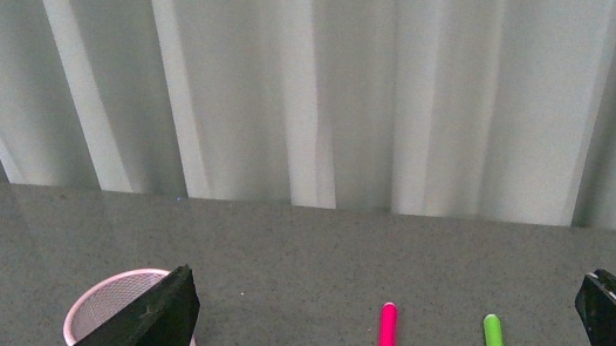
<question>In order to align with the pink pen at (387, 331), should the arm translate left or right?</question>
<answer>right</answer>
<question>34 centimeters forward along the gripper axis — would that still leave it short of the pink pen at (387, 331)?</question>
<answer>No</answer>
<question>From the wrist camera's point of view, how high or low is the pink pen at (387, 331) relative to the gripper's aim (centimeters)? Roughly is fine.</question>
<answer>down by 28</answer>
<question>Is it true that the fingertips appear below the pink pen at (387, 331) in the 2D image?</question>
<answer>No</answer>
